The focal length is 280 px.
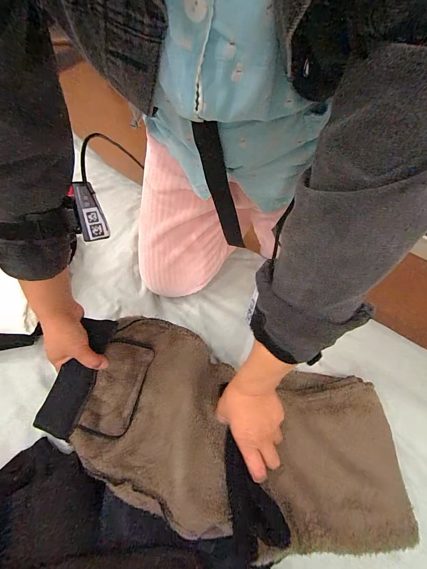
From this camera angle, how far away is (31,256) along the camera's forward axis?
31.6 centimetres

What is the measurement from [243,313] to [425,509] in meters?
0.453

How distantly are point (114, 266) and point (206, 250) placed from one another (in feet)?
0.857

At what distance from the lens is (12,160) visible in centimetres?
26.0

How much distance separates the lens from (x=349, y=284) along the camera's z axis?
0.732 ft

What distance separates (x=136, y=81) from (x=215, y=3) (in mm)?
89

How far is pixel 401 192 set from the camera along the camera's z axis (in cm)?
16.7

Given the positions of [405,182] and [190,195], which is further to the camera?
[190,195]

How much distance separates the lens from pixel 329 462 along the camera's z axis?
41.7cm

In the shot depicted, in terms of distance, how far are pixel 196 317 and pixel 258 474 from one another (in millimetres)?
331

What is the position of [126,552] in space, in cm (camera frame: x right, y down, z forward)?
(-12.3, 38.0, 38.9)

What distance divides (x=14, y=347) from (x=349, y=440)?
68.7 cm

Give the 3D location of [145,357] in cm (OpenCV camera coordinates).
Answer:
(-11.6, 12.4, 47.0)

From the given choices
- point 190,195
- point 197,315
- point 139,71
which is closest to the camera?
point 139,71

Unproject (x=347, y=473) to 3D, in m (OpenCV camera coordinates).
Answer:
(0.199, 0.281, 0.409)

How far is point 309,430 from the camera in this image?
44.1cm

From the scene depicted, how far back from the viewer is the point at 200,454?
0.399 meters

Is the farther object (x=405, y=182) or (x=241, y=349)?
(x=241, y=349)

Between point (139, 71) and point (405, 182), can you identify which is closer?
point (405, 182)

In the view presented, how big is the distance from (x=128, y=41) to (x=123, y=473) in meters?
0.489

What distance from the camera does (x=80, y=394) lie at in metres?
0.414

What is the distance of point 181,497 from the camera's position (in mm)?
366

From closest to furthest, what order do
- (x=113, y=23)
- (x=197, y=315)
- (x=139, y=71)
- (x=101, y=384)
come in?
(x=113, y=23)
(x=139, y=71)
(x=101, y=384)
(x=197, y=315)
